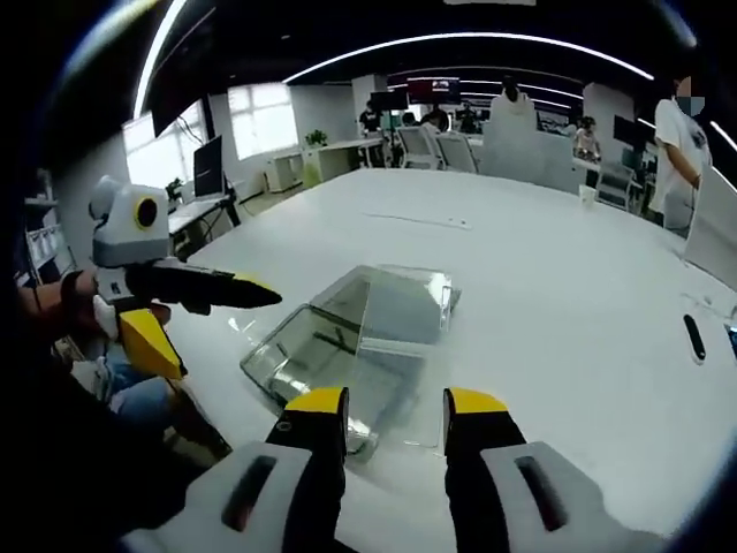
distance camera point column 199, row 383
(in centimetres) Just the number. 24.4
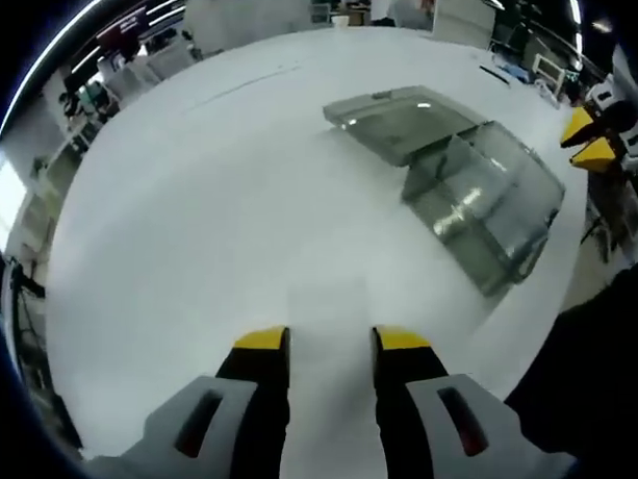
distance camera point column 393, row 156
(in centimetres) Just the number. 15.4
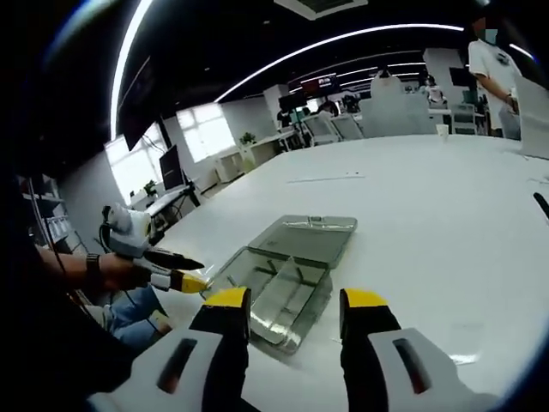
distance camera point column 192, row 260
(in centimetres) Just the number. 31.4
